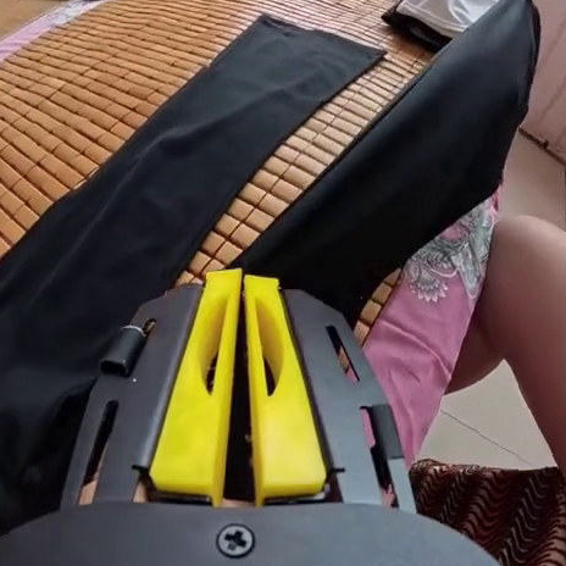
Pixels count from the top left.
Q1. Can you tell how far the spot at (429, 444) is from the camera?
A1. That's 99.8 cm.

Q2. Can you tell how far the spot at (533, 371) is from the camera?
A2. That's 43.2 cm.

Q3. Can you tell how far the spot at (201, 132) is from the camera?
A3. That's 51.0 cm.

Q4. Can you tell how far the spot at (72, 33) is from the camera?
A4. That's 67.5 cm.

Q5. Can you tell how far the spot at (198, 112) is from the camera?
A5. That's 53.6 cm.

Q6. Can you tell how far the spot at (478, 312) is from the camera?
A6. That's 54.6 cm.

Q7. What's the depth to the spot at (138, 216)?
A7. Roughly 43.5 cm from the viewpoint.

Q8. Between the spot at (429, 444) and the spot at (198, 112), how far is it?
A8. Around 112.4 cm.

